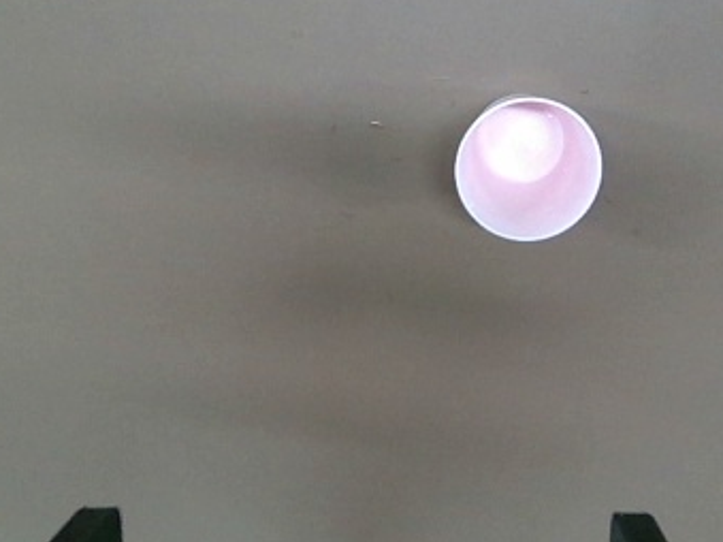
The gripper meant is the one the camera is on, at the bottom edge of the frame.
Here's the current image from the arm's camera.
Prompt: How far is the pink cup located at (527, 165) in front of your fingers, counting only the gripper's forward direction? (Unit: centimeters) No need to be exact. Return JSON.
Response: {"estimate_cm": 36}

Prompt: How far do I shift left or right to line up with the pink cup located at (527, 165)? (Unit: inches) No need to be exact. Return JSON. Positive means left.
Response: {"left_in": -3}

